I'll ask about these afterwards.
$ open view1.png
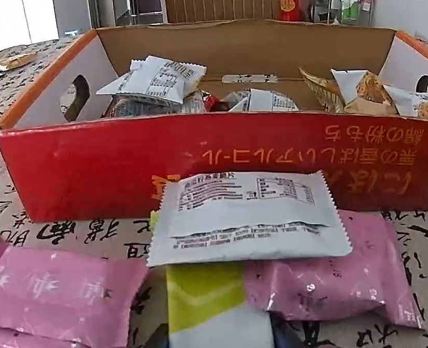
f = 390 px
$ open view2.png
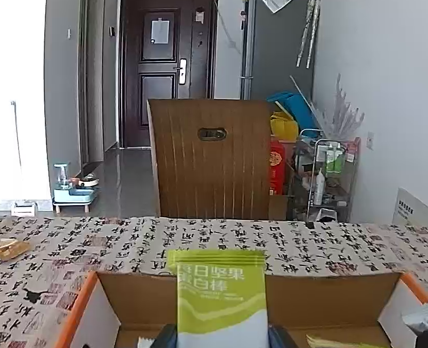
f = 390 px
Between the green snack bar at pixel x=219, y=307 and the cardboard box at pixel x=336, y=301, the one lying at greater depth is the cardboard box.
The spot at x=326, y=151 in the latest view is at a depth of 199.1 centimeters.
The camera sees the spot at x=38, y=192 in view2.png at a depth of 267.5 centimeters.
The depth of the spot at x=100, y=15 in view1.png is 355.5 centimeters.
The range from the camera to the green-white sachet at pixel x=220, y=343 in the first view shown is 12.8 centimeters.
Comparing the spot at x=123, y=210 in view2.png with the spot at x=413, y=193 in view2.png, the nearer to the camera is the spot at x=413, y=193 in view2.png.
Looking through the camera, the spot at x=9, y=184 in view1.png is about 26.9 centimeters away.
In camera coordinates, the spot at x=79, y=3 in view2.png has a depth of 308.2 centimeters.
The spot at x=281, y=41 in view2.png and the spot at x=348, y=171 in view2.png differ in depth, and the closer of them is the spot at x=348, y=171 in view2.png.
